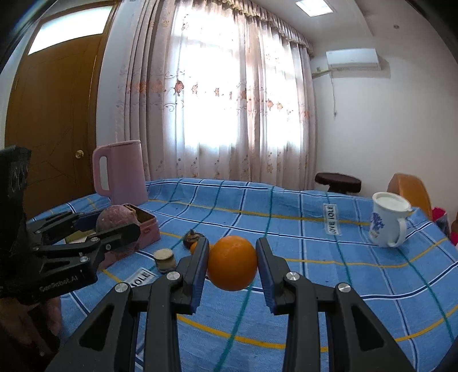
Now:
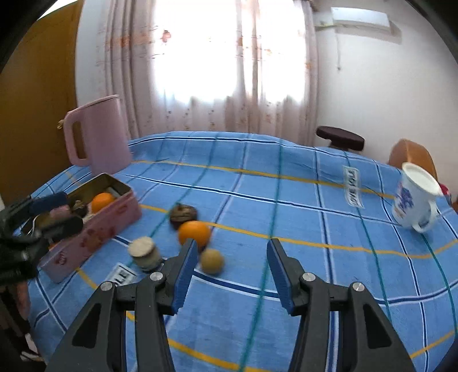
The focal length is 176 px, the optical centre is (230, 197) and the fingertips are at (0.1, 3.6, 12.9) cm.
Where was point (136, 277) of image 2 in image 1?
[155, 278]
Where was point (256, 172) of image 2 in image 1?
[251, 212]
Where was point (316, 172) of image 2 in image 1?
[300, 210]
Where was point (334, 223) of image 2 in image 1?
[312, 246]
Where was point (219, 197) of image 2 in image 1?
[222, 229]
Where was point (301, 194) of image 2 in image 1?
[287, 227]
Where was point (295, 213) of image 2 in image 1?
[280, 240]
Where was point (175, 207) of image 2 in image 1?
[187, 233]
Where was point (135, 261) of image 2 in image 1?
[157, 264]
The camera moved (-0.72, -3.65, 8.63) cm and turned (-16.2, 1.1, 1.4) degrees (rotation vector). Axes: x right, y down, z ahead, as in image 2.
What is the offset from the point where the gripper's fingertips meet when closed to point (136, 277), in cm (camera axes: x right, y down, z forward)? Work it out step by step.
In image 1: (155, 278)
Lens distortion: large, but it mostly cancels out here
With the camera's turn undone = (155, 278) rotated by (16.2, -1.1, -1.4) degrees = (159, 225)
Shift in y = 225 - 277 = -52 px
Pixels from centre = 225 - 197 = 28 px
Depth = (focal length * move down - pixels from centre * move ahead) / shift = (176 * (-3.65) - 28 * 8.63) / (-52) = (-642.4 - 241.64) / (-52) = -884.04 / (-52) = 17.0 cm
Right of the camera ~ -11.1 cm
Down from the camera ~ 9.6 cm
Offset = (right, down, depth) - fingertips = (-11.1, 9.6, 17.0) - (0.1, 3.6, 12.9) = (-11.2, 6.0, 4.1) cm
If I closed now, would that point be between the fingertips? no
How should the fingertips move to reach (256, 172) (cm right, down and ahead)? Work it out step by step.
In image 1: (251, 212)
Lens distortion: too large to triangulate
Estimated depth ~ 35.0 cm
Right of the camera = (x - centre x) * depth / focal length = (256 - 230) * 35.0 / 176 = 5.2 cm
Down from the camera = (y - centre y) * depth / focal length = (172 - 197) * 35.0 / 176 = -5.0 cm
Offset = (right, down, depth) - fingertips = (5.2, -5.0, 35.0) - (0.1, 3.6, 12.9) = (5.1, -8.6, 22.1) cm
If I closed now, would that point be between the fingertips? no
